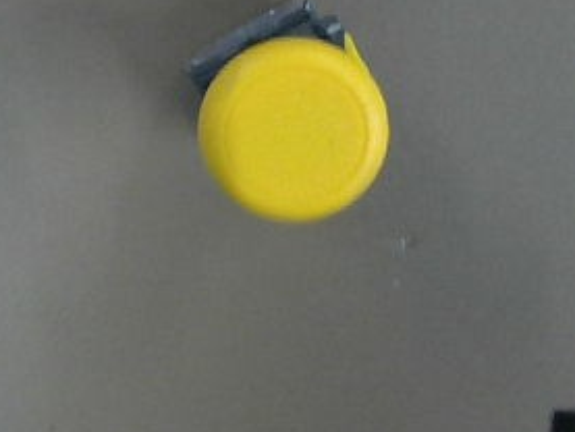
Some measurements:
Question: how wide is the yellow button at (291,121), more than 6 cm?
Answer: no

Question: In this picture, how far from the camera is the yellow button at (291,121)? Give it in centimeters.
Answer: roughly 20.2 cm

